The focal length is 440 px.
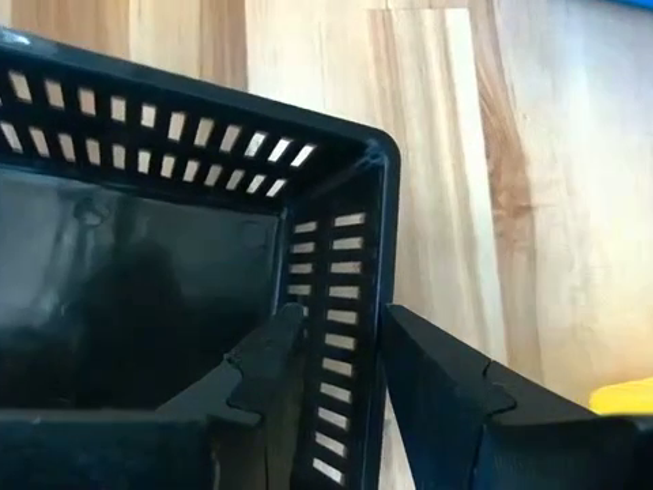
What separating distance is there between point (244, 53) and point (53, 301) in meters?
0.114

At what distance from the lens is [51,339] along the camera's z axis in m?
0.134

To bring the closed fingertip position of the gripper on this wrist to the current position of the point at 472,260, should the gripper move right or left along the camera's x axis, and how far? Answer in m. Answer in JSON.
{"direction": "right", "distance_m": 0.049}

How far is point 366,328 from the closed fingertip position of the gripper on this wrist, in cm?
0.6

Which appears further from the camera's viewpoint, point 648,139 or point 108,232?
point 648,139

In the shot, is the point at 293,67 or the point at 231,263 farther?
the point at 293,67

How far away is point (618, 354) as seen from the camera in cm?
16.8

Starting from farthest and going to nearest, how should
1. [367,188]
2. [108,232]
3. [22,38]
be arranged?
1. [108,232]
2. [367,188]
3. [22,38]

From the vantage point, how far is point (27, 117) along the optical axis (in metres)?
0.108

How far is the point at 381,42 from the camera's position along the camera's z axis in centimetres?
17.8

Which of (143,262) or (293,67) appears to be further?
(293,67)

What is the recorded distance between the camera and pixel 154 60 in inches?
6.63

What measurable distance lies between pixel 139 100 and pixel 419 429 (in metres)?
0.091

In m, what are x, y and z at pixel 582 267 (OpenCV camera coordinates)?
(0.098, 0.009, 0.171)

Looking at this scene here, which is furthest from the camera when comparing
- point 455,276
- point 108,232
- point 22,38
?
point 455,276

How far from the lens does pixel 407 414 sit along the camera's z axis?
0.087 metres

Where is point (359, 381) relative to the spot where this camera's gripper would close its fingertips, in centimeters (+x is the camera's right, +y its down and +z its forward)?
(0.2, 1.2, -0.6)

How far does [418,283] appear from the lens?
16.5 cm

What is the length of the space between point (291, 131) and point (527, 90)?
0.121m

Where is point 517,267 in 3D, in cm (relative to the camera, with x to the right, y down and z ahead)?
(7.2, 0.9, 16.9)

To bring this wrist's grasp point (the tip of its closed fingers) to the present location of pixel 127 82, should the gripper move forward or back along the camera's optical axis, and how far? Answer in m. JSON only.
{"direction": "back", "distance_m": 0.018}

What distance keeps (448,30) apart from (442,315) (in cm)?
11.5

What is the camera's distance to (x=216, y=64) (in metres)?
0.170

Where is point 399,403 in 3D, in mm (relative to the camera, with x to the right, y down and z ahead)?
(15, 33, 91)

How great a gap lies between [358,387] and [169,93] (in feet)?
0.261

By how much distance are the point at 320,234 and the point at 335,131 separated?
0.035 meters

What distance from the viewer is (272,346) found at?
7.8cm
